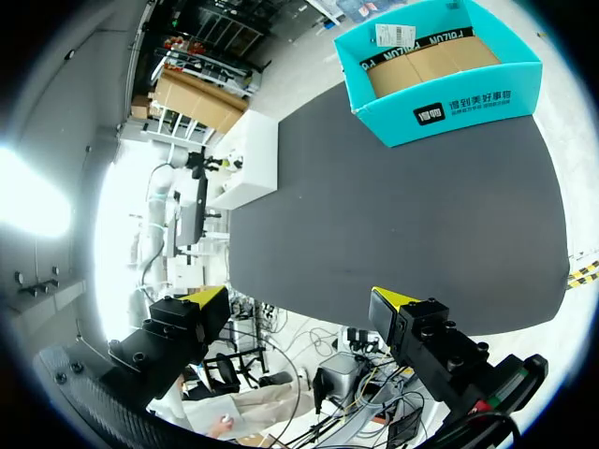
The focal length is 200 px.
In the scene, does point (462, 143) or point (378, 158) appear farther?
point (378, 158)

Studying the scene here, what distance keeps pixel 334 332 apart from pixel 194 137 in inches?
219.63

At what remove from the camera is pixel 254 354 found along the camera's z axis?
1.95m

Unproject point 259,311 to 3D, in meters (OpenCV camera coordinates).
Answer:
(-0.446, 0.975, 1.952)

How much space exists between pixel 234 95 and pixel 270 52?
124.6 cm

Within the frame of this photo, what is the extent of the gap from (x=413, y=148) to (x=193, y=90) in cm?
352.7

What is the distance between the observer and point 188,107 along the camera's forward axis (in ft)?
8.96

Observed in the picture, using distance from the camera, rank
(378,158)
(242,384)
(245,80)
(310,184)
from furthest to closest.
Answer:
(245,80) > (242,384) > (310,184) > (378,158)

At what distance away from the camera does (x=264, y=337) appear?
1.89 m

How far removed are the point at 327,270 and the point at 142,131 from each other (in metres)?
5.68

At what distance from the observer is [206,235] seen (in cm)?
166.5

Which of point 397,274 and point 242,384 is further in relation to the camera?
point 242,384

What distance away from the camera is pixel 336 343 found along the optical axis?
1.24m

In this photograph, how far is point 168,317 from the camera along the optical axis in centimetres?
6.6

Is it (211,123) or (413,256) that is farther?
(211,123)

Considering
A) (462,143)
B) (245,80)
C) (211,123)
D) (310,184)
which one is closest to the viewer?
(462,143)

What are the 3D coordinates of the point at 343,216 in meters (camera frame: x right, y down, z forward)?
(0.104, -0.010, 0.476)

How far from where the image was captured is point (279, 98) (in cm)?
230.4

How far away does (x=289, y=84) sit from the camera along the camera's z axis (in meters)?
2.19

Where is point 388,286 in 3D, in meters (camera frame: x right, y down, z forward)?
(0.184, 0.139, 0.371)

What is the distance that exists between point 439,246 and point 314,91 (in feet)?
6.83

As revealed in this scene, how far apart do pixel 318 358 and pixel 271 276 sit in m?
1.20

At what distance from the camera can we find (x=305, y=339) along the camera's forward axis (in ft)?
4.87
